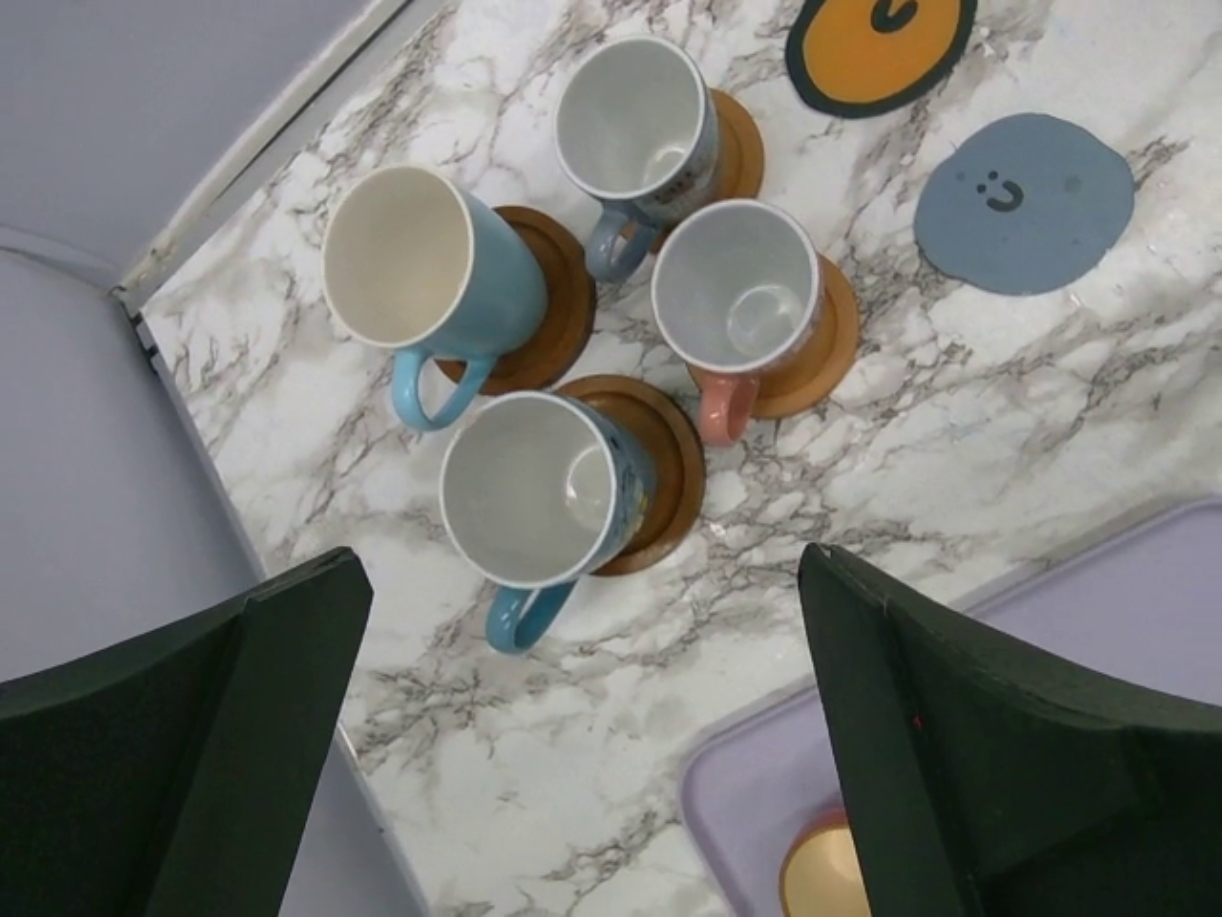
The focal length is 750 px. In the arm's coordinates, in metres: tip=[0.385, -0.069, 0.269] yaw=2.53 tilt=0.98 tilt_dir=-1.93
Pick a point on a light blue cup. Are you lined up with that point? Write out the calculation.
Light blue cup: pixel (430, 277)
Spot straight below the gripper: (770, 532)
Offset right in the picture ≈ -0.154 m
Offset up in the picture ≈ 0.128 m
Picture right, in the arm's axes = (cos(yaw), sin(yaw)) = (cos(2.53), sin(2.53)) = (-0.819, 0.574)
Picture up, in the arm's axes = (-sin(yaw), cos(yaw)) = (-0.574, -0.819)
Move = offset right × picture right + offset up × picture up = -0.154 × (-0.819, 0.574) + 0.128 × (-0.574, -0.819) = (0.053, -0.193) m
Target = tip + move = (0.385, -0.069) + (0.053, -0.193) = (0.438, -0.262) m
Length of the move = √(0.053² + (-0.193)²) = 0.200 m
Lined up (within 0.02 m)? 0.200 ≥ 0.02, so no
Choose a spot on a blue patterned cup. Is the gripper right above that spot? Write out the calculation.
Blue patterned cup: pixel (638, 144)
Spot straight below the gripper: (770, 532)
Offset right in the picture ≈ -0.056 m
Offset up in the picture ≈ 0.195 m
Picture right, in the arm's axes = (cos(yaw), sin(yaw)) = (cos(2.53), sin(2.53)) = (-0.819, 0.574)
Picture up, in the arm's axes = (-sin(yaw), cos(yaw)) = (-0.574, -0.819)
Move = offset right × picture right + offset up × picture up = -0.056 × (-0.819, 0.574) + 0.195 × (-0.574, -0.819) = (-0.066, -0.192) m
Target = tip + move = (0.385, -0.069) + (-0.066, -0.192) = (0.319, -0.261) m
Length of the move = √((-0.066)² + (-0.192)²) = 0.203 m
Lined up (within 0.02 m)? 0.203 ≥ 0.02, so no
